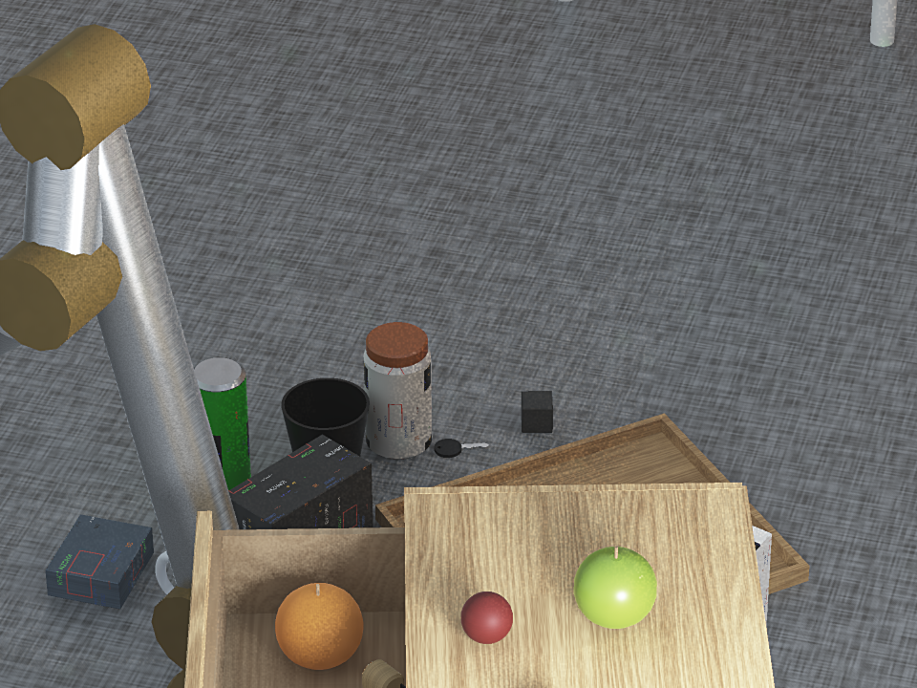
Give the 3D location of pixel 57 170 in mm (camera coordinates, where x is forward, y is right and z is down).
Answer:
(2797, -318, -138)

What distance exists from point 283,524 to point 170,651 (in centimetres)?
23.9

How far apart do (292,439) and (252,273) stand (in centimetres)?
36.8

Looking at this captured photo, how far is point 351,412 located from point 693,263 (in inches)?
19.01

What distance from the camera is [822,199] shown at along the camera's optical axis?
12.496 feet

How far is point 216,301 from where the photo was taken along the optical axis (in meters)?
3.656

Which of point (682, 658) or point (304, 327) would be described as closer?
point (682, 658)

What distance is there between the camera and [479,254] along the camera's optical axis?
3725 mm

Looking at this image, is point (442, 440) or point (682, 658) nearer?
point (682, 658)

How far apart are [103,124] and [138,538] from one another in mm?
612

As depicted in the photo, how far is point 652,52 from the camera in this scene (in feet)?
13.342

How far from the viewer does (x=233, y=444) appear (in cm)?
334.5

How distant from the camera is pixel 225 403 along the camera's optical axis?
10.873 feet

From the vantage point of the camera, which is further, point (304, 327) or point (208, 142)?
point (208, 142)

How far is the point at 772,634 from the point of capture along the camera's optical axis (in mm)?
3211

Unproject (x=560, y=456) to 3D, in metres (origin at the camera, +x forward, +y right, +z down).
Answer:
(3.414, 0.099, 0.109)

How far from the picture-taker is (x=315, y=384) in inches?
134.21
